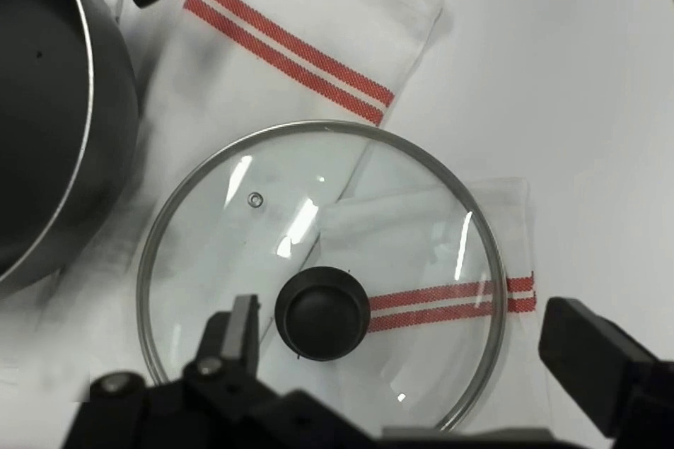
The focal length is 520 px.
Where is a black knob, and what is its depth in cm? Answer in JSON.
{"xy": [323, 301], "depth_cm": 30.2}
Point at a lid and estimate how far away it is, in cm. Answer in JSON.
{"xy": [323, 220], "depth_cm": 35.8}
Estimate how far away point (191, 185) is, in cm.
35.6
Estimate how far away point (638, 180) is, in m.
0.364
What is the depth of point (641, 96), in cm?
36.0
